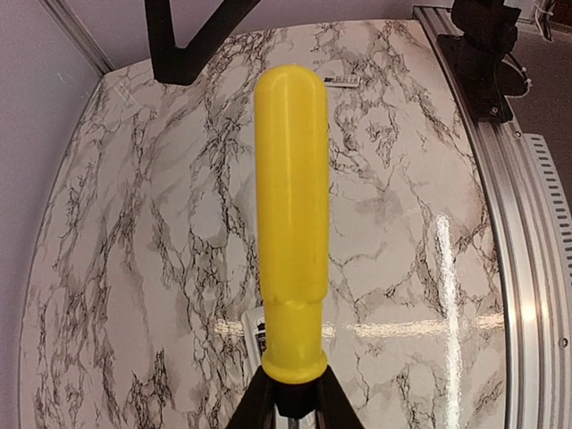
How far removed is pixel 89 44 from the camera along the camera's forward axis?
1.695 feet

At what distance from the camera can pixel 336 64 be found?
1.405 feet

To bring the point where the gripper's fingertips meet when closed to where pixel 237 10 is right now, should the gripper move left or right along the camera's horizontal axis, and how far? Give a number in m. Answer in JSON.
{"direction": "left", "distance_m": 0.023}

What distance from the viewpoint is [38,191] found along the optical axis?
1.466ft

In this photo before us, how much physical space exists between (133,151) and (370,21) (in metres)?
0.479

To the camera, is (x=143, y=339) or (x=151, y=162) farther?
(x=151, y=162)

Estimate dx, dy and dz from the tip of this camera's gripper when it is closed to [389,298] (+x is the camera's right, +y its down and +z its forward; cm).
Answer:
(9.8, 2.6, 19.7)

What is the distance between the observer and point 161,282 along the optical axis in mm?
341

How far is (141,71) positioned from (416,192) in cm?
57.9

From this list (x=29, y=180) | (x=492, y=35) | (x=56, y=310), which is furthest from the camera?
(x=29, y=180)

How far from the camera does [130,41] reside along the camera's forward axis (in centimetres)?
54.1

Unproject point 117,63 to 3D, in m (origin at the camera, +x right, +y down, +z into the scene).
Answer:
(-0.432, -0.389, 0.594)

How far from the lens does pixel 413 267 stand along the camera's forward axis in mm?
297

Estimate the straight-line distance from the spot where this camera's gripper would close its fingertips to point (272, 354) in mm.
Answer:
26

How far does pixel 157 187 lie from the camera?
0.398 metres

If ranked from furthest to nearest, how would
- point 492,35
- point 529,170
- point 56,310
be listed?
1. point 56,310
2. point 529,170
3. point 492,35

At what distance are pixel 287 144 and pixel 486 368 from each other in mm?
317

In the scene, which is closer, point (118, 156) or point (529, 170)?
point (529, 170)

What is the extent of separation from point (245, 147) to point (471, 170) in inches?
11.59

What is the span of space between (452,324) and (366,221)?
14.6 cm

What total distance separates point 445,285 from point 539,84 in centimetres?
39.8

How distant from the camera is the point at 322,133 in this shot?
64 millimetres

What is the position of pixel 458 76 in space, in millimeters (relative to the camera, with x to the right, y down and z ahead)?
(252, -217, 372)

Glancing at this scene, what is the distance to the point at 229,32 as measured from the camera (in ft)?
0.341

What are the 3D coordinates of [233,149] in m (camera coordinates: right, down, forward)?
(-0.078, -0.096, 0.396)

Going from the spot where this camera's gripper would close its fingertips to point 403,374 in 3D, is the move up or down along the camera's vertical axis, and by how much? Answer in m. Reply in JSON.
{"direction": "down", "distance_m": 0.099}
